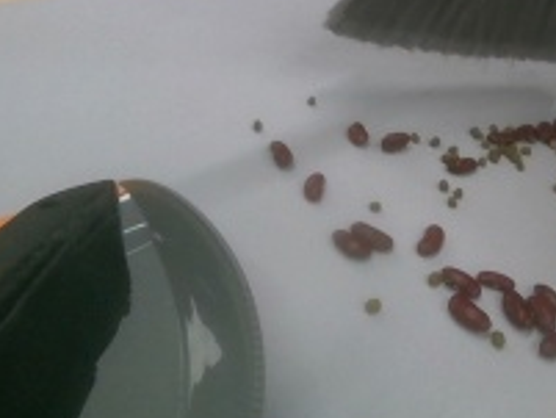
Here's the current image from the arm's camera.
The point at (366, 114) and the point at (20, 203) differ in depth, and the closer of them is the point at (20, 203).
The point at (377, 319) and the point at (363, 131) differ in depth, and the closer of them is the point at (377, 319).
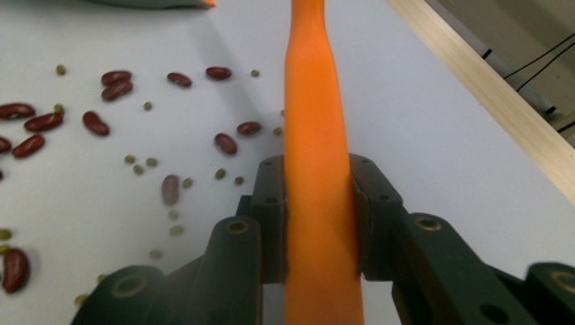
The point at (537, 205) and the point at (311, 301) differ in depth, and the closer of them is the point at (311, 301).
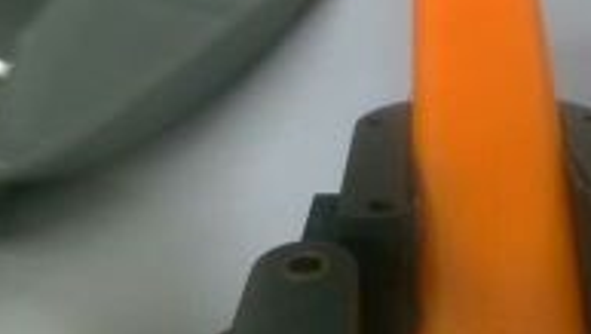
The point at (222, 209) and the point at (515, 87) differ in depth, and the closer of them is the point at (515, 87).
